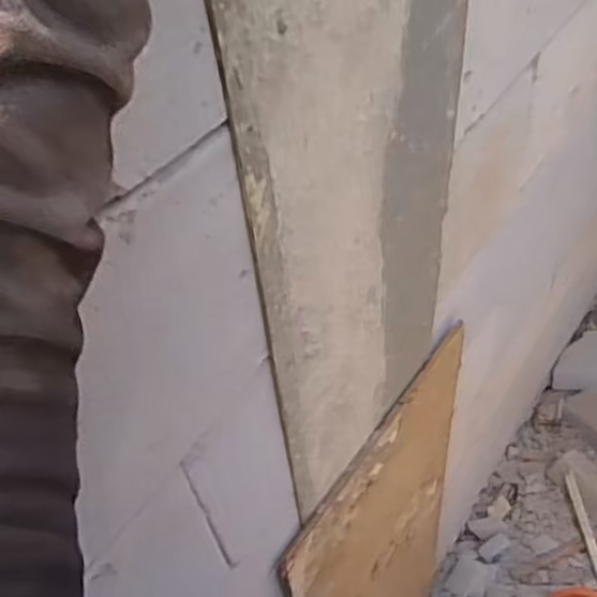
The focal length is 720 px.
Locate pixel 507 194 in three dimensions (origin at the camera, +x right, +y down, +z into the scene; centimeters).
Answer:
(27.2, -13.3, 93.8)

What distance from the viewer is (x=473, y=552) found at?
67.05 inches

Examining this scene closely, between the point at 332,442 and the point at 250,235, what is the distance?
0.32m

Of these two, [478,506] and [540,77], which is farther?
[478,506]

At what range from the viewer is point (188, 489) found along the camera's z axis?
53.6cm

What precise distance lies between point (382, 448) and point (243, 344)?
0.36 m

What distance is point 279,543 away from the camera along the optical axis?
0.72m

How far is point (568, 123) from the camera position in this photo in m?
1.05

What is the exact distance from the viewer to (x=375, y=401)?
0.78 metres

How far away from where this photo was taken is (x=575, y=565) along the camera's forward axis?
158.4 centimetres

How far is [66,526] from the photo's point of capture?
26.8 centimetres

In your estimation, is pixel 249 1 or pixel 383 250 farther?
pixel 383 250

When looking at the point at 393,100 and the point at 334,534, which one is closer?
the point at 393,100

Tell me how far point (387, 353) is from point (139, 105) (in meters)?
0.45

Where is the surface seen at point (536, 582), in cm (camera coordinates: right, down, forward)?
(55.3, 66.2, 154.5)

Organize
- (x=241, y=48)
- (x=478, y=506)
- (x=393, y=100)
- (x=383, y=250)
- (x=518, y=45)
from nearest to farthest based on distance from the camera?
(x=241, y=48) → (x=393, y=100) → (x=383, y=250) → (x=518, y=45) → (x=478, y=506)

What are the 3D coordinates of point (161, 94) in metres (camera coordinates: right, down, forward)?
(-0.062, -0.093, 0.378)

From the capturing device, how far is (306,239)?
1.707 ft

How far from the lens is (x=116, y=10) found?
0.705 feet

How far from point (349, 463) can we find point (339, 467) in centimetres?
2.1

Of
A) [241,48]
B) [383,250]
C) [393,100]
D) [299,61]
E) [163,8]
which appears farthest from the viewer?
[383,250]

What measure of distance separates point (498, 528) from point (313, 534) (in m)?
1.12

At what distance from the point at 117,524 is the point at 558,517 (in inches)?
58.69
